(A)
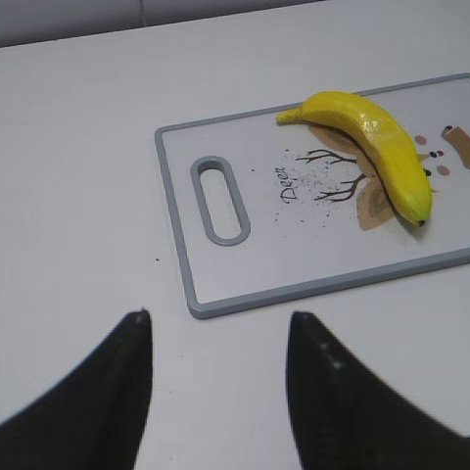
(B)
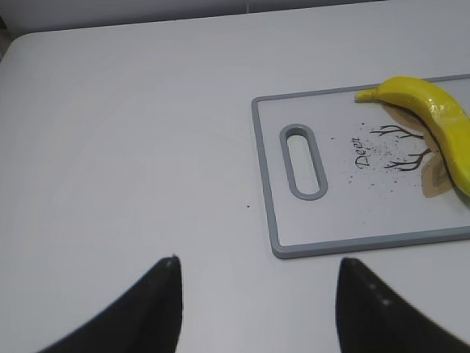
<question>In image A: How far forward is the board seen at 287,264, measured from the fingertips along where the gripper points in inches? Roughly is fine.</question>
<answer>10</answer>
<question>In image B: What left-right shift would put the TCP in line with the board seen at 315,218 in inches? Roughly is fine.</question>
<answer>right: 2</answer>
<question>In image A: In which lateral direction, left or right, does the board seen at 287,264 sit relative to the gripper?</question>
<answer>right</answer>
